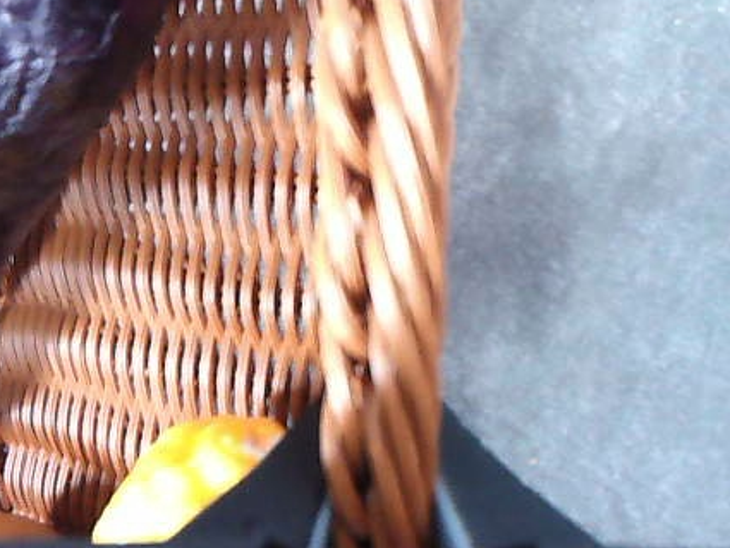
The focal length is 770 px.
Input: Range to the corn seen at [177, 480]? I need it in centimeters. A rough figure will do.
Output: 15
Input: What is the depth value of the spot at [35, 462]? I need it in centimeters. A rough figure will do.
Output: 22
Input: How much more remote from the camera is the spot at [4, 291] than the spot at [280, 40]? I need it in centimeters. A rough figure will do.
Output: 6
